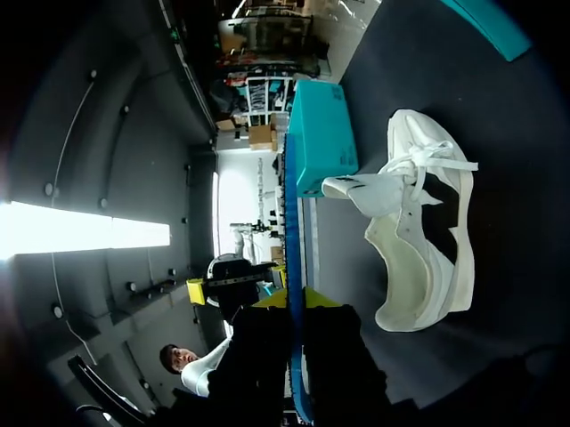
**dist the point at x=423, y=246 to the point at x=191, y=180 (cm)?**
538.0

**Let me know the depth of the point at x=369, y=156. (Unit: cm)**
39.0

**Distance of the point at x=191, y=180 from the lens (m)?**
4.456

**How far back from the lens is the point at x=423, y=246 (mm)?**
144

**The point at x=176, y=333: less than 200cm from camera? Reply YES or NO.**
NO

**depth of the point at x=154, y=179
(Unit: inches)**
114.1

